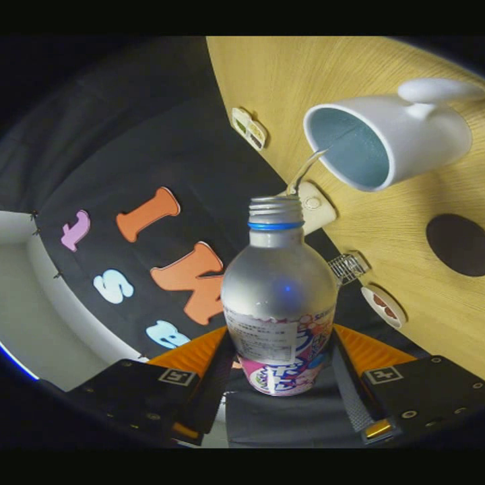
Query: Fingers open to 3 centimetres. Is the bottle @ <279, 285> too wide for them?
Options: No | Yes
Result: Yes
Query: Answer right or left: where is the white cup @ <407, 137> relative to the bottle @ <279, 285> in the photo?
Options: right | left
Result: right
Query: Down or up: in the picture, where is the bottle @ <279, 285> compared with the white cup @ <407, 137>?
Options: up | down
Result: down
